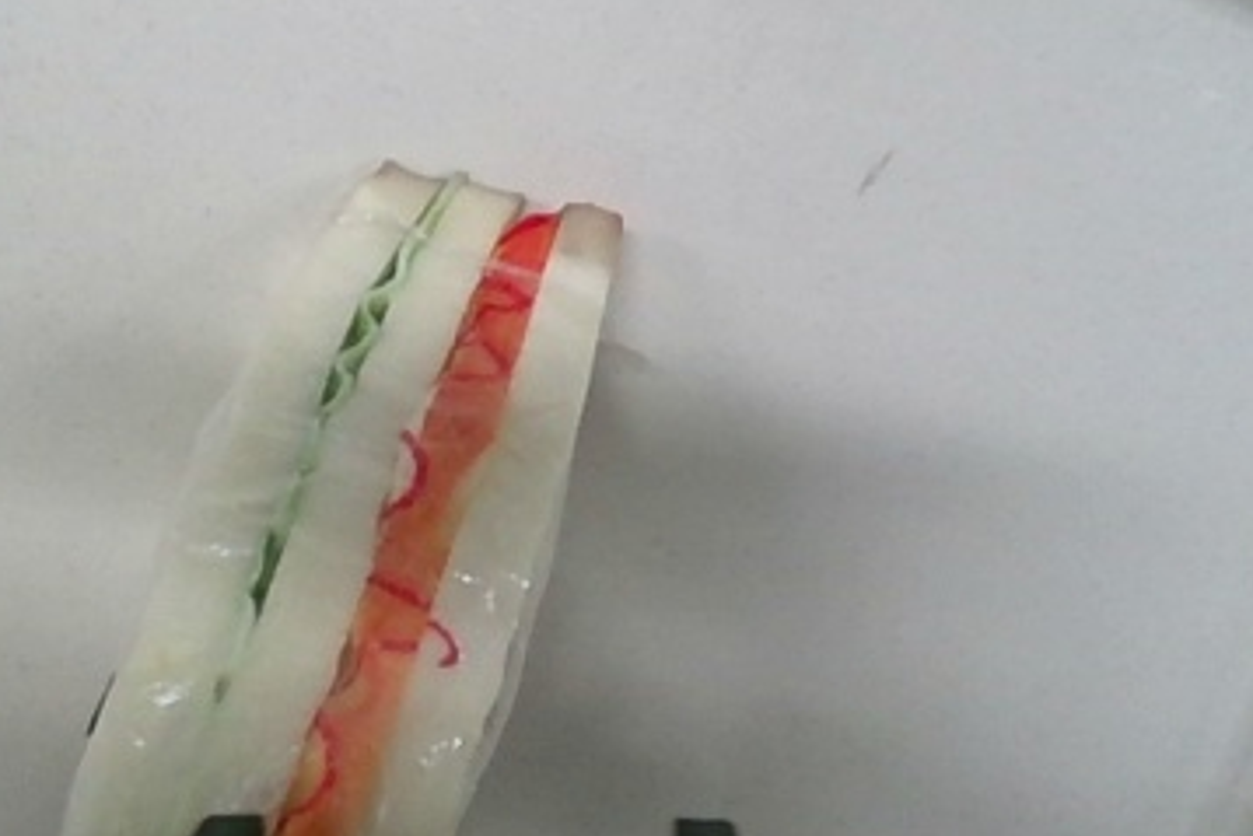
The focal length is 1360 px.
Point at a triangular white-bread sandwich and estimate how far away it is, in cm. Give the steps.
Pixel: (313, 683)
Edge pixels: (150, 606), (494, 734)
Span in the image = √((494 − 150)² + (734 − 606)²) = 367 px
True span ≈ 4.8 cm
Distance from the camera = focal length × true span ÷ span in the image = 1360 × 4.8 ÷ 367 = 17.8 cm
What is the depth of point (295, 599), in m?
0.18
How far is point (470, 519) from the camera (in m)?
0.18
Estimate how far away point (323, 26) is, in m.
0.23
